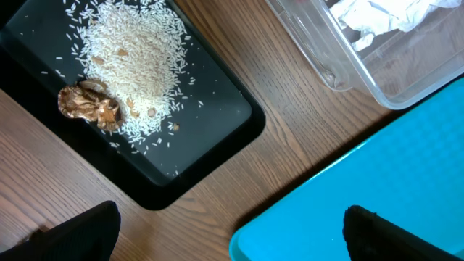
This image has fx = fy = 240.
Prompt: In the wrist-mounted camera's picture, how far above or below the tool's aim does the white napkin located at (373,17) appear?
Options: up by 7.2cm | down by 7.2cm
Response: up by 7.2cm

Prompt: How far ahead, along the approach direction, is the black tray located at (221,126) from the gripper fingers?
Options: 4.0cm | 6.8cm | 19.7cm | 11.6cm
Response: 19.7cm

Prompt: Which way, and how far, should the hand shift sideways to be centered on the large teal tray located at (396,177)?
Options: right by 23.4cm | left by 23.4cm
Response: right by 23.4cm

Prompt: how far is the black tray located at (221,126) off the gripper centerline, left or right? Give it in centimetres.
Response: Left by 1.5cm

Prompt: if the hand moves 8.2cm straight ahead, does it still fall short of the large teal tray located at (396,177)
Options: No | Yes
Response: Yes

Prompt: remaining TCP advance to the white napkin?
Options: 18.2cm | 29.4cm
Response: 18.2cm

Prompt: Compared with the jaws, is the white napkin on the left or the right?
Options: right | left
Response: right

